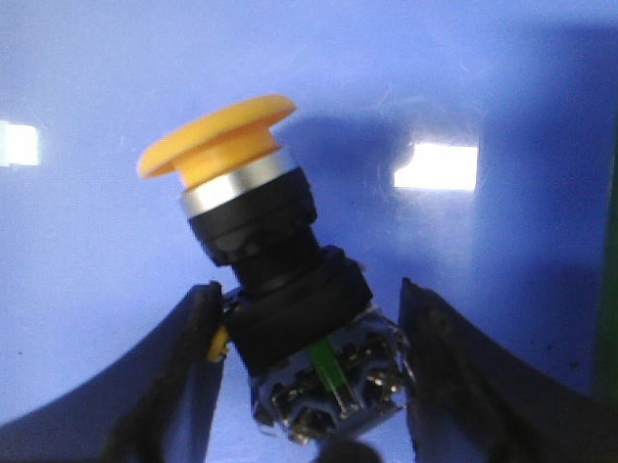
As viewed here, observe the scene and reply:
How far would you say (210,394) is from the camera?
112 mm

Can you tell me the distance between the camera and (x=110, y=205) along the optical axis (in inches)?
6.56

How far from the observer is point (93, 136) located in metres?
0.16

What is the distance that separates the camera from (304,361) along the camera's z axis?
0.10 metres

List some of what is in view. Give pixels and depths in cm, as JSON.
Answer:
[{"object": "button", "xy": [223, 133], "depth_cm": 10.1}]

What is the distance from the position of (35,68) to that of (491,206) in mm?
157

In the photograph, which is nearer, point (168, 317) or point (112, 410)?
point (112, 410)

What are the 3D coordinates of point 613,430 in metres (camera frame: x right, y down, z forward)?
(0.040, 0.026, 0.065)

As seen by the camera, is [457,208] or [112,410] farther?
[457,208]

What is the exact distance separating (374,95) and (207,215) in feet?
0.25

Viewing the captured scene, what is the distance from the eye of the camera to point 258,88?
0.15 metres

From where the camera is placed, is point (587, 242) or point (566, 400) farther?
point (587, 242)

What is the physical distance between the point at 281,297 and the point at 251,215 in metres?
0.02

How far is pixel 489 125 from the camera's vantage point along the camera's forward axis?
5.80 inches

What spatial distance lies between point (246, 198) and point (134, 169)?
0.08m

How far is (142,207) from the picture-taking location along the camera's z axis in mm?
166

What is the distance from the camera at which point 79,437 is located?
63 millimetres

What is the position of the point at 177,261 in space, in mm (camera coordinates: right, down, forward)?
(-45, 10, 167)
